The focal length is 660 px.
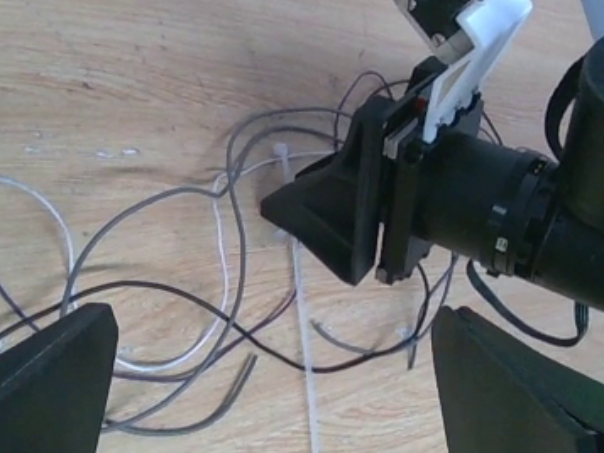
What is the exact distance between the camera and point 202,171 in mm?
382

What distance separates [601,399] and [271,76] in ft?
1.226

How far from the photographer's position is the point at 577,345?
58.8cm

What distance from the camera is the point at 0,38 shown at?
12.79 inches

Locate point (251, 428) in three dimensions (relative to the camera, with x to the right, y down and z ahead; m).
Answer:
(-0.028, 0.110, 0.355)

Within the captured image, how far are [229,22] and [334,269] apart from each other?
0.179m

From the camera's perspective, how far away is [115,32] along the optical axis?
1.214 ft

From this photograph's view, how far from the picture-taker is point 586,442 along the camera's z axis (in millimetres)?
75

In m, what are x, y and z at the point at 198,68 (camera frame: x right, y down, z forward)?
(-0.063, -0.096, 0.401)

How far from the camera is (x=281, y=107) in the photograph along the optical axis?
437mm

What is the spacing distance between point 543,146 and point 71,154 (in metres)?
0.469

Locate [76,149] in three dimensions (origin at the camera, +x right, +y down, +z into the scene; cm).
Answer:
(-11.6, -3.9, 33.5)

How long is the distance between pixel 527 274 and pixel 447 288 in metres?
0.195

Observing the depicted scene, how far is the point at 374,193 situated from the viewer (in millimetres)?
317

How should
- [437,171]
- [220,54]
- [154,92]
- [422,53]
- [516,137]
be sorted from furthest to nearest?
[516,137], [422,53], [220,54], [154,92], [437,171]

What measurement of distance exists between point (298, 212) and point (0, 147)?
15.7cm

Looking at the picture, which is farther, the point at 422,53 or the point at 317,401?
the point at 422,53

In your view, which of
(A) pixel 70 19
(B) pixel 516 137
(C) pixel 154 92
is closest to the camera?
(A) pixel 70 19

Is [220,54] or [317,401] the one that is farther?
[220,54]

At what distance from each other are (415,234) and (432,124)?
56 millimetres

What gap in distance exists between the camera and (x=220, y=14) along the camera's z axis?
425mm

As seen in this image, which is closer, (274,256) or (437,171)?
(437,171)

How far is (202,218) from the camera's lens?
1.225 ft
